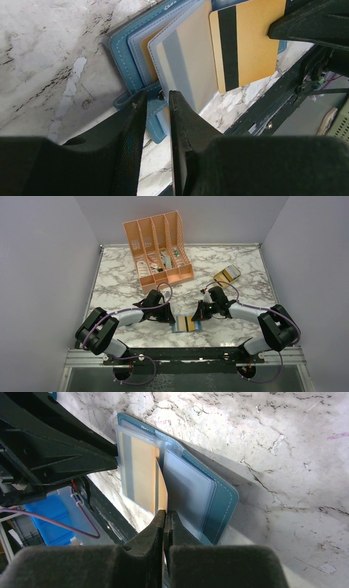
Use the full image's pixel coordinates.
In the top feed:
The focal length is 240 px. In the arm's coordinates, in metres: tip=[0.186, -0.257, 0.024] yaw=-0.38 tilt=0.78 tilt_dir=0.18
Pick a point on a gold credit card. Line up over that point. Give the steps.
Gold credit card: pixel (251, 44)
Going straight down, the gripper lands at: (156, 94)
Error right in the image ≈ 0.083 m
Error up in the image ≈ 0.015 m
Image right, in the arm's axes = (cos(yaw), sin(yaw)) = (cos(-0.38), sin(-0.38)) = (0.929, -0.371)
Image up, in the arm's axes = (-sin(yaw), cos(yaw)) = (0.371, 0.929)
Move = error right × image right + error up × image up = 0.083 × (0.929, -0.371) + 0.015 × (0.371, 0.929) = (0.083, -0.017) m
Goal = tip + move = (0.186, -0.257) + (0.083, -0.017) = (0.269, -0.274) m
Distance to move = √(0.083² + (-0.017)²) = 0.085 m
Lined up before the move (within 0.02 m)? 0.085 ≥ 0.02, so no
